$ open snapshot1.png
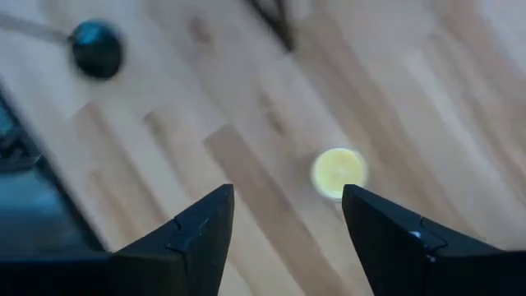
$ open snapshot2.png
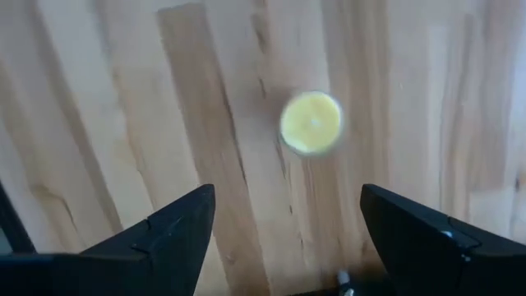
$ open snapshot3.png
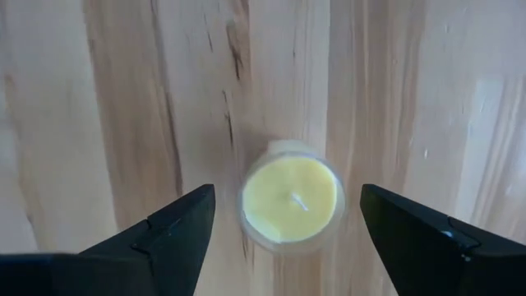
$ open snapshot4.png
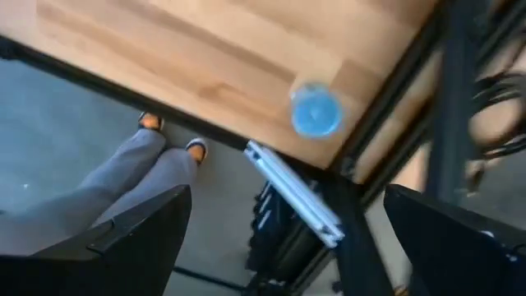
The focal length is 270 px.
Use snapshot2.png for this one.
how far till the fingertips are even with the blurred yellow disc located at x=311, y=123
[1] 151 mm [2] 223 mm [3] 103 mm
3
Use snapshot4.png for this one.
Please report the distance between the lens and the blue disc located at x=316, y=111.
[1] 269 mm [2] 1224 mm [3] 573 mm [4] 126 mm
1
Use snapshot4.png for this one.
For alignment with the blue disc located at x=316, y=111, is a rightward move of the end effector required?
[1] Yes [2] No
1
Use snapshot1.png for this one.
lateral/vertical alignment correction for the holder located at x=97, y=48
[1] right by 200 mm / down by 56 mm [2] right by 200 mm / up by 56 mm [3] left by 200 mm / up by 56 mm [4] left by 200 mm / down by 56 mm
3
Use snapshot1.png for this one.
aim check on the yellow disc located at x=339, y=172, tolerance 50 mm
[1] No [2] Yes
1
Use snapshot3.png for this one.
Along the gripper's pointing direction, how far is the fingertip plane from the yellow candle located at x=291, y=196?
16 mm
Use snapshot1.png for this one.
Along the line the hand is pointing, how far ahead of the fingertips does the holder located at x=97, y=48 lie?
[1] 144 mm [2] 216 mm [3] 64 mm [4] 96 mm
2
